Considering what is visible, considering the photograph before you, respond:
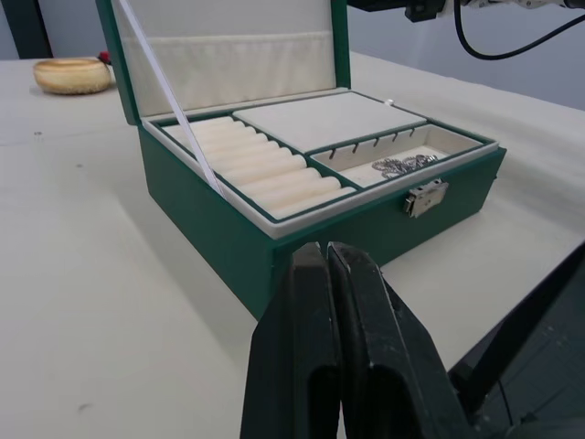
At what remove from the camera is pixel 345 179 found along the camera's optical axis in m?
0.23

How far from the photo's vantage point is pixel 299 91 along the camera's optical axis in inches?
14.08

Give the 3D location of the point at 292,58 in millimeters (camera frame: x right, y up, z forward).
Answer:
(0, 152, 343)

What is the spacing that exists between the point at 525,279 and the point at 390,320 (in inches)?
9.34

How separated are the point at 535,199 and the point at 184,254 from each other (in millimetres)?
330

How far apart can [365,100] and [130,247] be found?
0.25m

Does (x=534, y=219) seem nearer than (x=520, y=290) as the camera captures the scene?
No

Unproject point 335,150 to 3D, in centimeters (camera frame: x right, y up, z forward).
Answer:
(3.1, 5.0, 26.5)

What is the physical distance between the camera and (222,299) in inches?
8.40

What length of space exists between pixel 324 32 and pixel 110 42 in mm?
199

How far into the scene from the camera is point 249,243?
0.18 m

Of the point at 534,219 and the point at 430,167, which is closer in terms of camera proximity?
the point at 430,167

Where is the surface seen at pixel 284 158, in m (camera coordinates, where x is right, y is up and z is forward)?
(-0.006, 0.041, 0.248)

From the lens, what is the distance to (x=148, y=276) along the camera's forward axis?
224mm

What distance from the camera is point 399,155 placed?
308 millimetres

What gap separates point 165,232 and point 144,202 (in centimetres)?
4.6

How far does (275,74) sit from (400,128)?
0.418 feet

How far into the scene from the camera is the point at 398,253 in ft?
0.82

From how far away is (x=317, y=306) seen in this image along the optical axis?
6.7 centimetres

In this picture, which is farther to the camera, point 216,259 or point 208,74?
point 208,74

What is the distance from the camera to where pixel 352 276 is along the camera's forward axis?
73 millimetres
